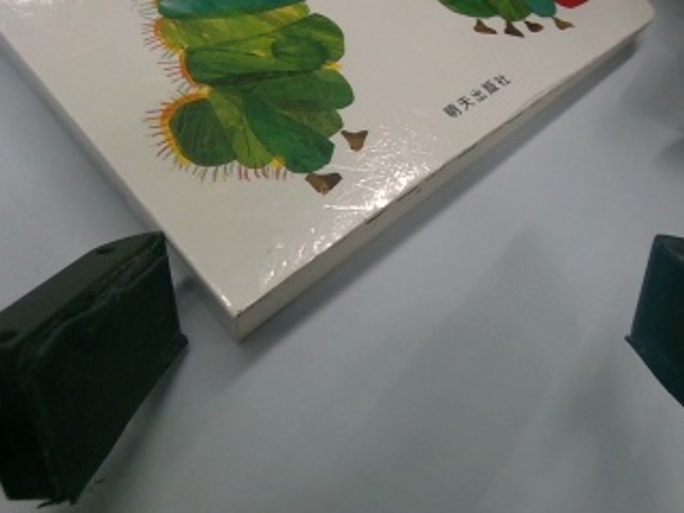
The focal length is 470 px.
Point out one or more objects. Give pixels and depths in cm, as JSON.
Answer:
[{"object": "book", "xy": [351, 129], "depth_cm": 10.3}]

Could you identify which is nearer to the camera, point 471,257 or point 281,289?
point 281,289

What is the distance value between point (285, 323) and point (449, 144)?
57 mm

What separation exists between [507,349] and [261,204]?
0.209 ft

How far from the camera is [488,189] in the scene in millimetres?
124

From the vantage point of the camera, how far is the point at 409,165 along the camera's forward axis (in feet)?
0.330

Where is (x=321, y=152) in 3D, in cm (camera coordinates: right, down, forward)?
(-0.4, -2.2, 9.9)

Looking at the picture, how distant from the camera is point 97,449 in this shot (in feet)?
0.224

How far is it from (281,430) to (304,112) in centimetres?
6.7

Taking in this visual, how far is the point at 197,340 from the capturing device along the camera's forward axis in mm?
98

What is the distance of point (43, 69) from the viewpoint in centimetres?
10.1

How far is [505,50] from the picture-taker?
0.127m

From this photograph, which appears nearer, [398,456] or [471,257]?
[398,456]

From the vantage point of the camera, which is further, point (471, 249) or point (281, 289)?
point (471, 249)

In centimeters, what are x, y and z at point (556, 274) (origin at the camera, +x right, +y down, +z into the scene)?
(5.5, 0.5, 11.5)

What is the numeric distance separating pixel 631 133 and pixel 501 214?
61mm

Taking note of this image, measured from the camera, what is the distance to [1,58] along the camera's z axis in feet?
0.403

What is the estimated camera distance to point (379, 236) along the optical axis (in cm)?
11.3
